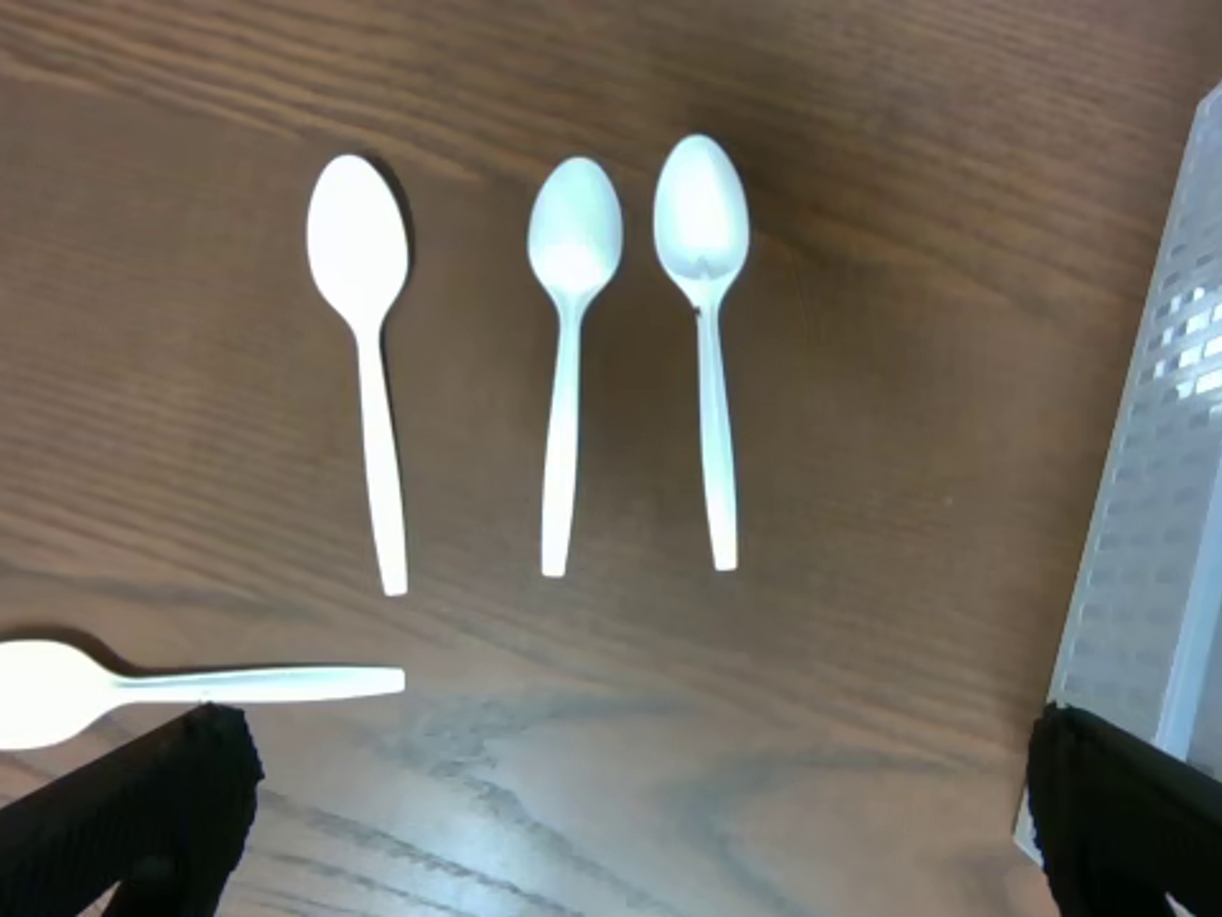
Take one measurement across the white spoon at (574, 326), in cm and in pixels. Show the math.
Actual size ~ 13.7 cm
Opposite edges: (574, 159), (574, 497)
Size in the image = 497 - 159 = 338 px
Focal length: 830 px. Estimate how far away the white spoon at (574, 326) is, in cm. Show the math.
Depth = focal length * actual size / size in the image = 830 * 13.7 / 338 = 33.6 cm
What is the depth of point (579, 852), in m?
0.303
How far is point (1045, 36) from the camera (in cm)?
35.3
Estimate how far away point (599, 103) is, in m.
0.342
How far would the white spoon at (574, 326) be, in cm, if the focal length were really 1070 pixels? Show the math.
Depth = focal length * actual size / size in the image = 1070 * 13.7 / 338 = 43.4 cm
